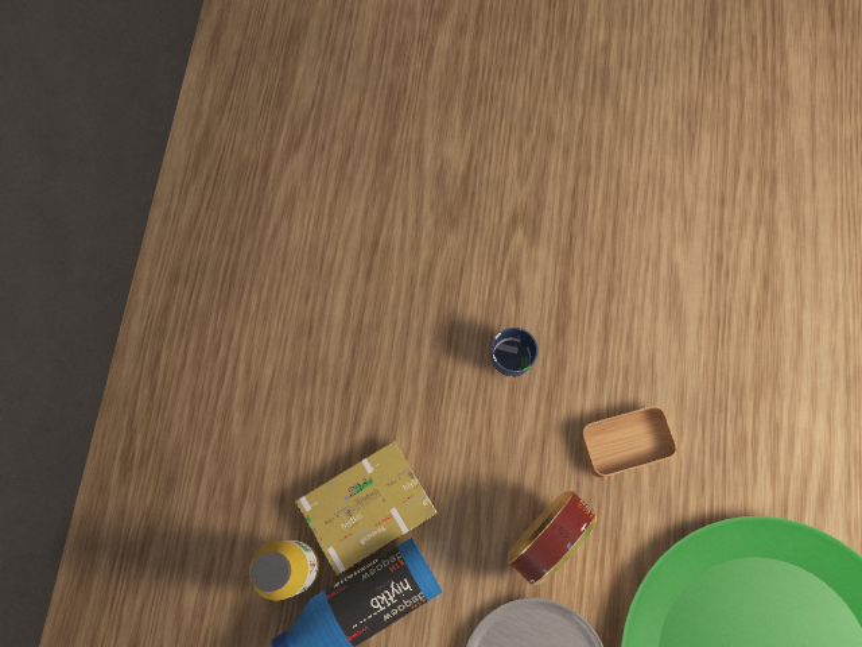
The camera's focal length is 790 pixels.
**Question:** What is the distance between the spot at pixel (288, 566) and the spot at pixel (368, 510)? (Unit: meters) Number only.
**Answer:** 0.118

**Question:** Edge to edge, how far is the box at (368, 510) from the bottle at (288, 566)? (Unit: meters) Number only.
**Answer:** 0.008

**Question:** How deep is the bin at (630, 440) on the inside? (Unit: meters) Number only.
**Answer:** 0.018

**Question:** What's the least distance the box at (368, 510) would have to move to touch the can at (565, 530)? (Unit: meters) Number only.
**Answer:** 0.074

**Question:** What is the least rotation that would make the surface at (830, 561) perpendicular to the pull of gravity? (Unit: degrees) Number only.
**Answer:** 23

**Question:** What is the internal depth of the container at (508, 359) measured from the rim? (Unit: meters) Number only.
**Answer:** 0.037

